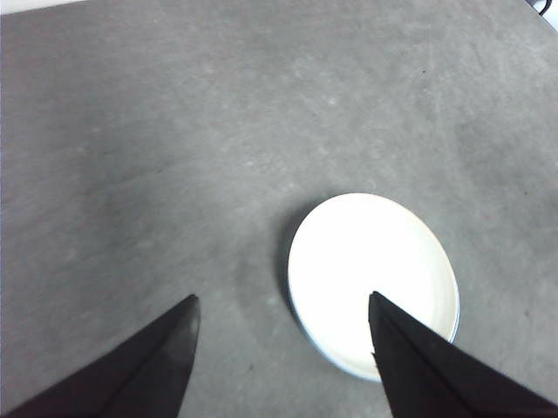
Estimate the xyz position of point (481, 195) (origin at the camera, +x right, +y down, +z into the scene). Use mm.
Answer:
(275, -20, 558)

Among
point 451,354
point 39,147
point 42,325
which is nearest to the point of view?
point 451,354

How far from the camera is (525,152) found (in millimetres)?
616

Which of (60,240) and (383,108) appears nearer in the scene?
(60,240)

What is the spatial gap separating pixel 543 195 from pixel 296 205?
381 millimetres

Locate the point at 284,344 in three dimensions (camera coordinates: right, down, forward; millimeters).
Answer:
(-1, 139, 408)

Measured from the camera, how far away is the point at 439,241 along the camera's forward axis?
508 mm

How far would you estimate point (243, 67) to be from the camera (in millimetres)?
557

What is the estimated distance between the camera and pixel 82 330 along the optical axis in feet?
1.22

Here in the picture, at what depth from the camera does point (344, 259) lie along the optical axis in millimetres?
460

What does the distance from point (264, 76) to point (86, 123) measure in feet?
0.79

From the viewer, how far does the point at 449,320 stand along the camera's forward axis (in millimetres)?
440

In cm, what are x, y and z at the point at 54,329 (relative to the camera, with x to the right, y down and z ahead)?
(-21.3, 11.1, 36.7)

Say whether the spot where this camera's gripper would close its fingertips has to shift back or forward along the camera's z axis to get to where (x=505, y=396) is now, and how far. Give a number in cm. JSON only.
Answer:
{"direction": "back", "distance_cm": 5.4}

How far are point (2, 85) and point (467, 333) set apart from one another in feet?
2.01

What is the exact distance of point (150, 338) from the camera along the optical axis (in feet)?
0.31

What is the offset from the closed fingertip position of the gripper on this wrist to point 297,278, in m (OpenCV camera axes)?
(0.012, 0.045, 0.304)

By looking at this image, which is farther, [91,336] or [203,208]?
[203,208]

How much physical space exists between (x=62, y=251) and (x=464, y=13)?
30.20 inches

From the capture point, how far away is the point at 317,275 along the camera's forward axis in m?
0.44

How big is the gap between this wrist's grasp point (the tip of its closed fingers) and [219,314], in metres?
0.30

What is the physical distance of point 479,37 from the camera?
0.72m

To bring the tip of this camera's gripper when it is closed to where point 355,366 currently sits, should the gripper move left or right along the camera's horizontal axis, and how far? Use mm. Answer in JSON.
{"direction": "right", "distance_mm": 68}

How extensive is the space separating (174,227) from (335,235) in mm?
184

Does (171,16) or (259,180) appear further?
(171,16)

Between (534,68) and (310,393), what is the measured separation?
69.0 cm

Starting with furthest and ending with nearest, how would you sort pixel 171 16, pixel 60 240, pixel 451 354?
pixel 171 16
pixel 60 240
pixel 451 354
